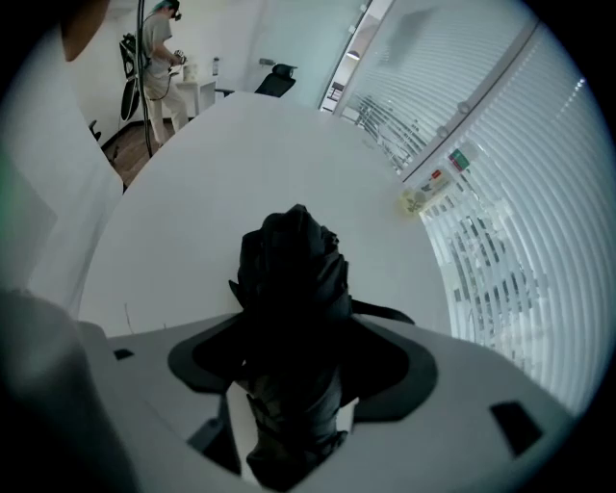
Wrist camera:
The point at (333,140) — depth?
~0.367 m
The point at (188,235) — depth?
~0.137 m
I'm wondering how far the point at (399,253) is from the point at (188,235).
~0.324 m
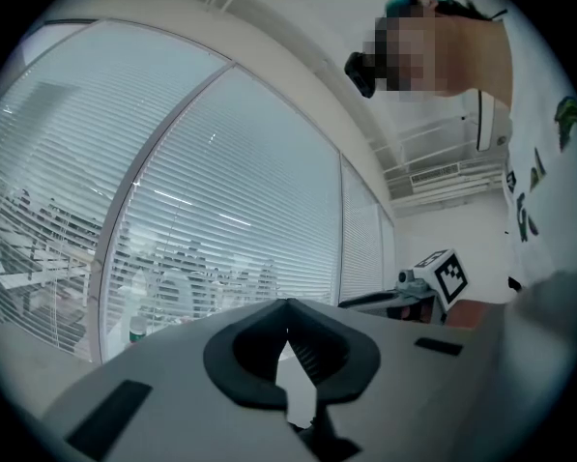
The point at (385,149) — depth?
~2.363 m
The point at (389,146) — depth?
~2.136 m
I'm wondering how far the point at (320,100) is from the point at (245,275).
~1.912 m
